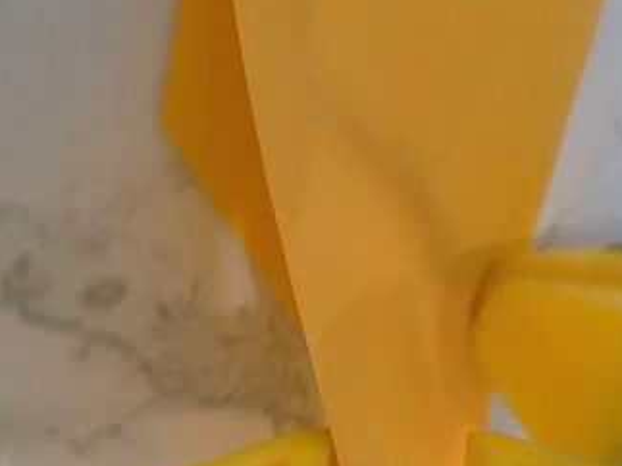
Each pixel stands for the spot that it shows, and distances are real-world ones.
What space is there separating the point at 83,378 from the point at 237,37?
0.150ft

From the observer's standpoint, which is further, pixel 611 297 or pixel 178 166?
pixel 611 297

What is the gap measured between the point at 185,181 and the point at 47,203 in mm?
18

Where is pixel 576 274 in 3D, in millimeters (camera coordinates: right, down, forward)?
(55, 9, 150)

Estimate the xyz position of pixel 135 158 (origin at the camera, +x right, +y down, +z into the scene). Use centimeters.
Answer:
(-2.0, -0.9, 9.1)

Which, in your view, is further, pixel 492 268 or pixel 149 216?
pixel 492 268

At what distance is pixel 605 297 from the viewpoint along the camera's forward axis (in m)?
0.120

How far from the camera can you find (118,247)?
93mm

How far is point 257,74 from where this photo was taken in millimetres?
98

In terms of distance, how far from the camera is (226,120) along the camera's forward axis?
97 mm

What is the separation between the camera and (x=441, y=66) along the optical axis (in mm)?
123

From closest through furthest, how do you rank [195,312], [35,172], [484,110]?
[35,172] < [195,312] < [484,110]

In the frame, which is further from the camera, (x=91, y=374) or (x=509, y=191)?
(x=509, y=191)

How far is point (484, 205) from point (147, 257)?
0.237 ft

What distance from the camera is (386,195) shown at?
12.2 cm

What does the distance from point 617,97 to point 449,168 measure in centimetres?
6.6

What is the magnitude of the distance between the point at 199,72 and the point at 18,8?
0.022m

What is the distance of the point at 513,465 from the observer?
0.255 ft

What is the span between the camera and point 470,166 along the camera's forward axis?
0.449 feet

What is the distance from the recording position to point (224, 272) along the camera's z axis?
4.15 inches

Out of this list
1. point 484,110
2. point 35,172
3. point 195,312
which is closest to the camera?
point 35,172

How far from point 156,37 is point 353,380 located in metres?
0.068

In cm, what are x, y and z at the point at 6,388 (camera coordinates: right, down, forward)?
(-3.4, 1.7, 8.9)
